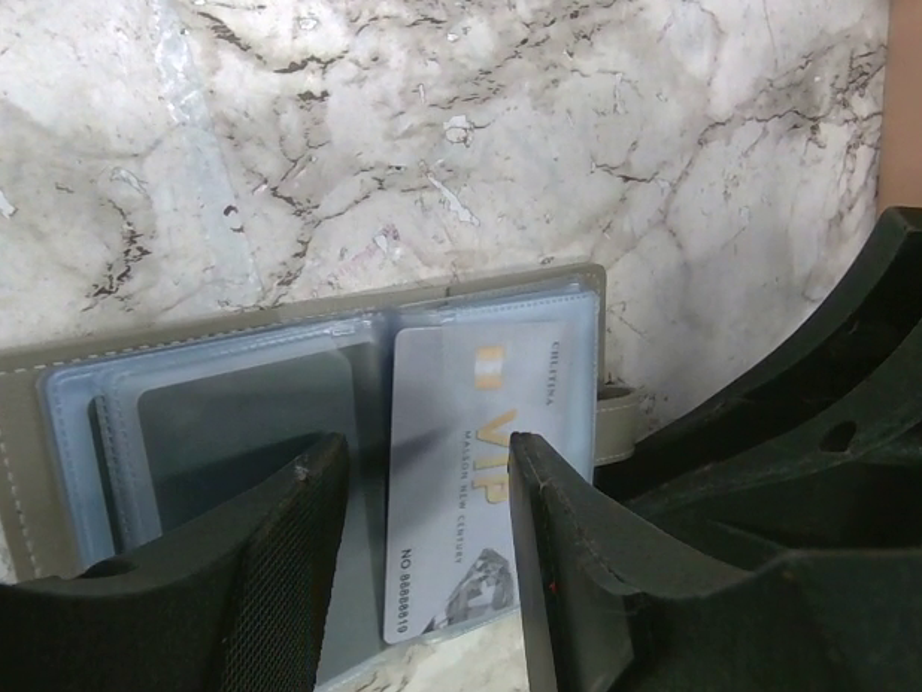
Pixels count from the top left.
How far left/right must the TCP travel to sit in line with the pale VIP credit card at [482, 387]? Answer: right by 0.013 m
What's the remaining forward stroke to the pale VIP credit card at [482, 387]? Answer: 0.022 m
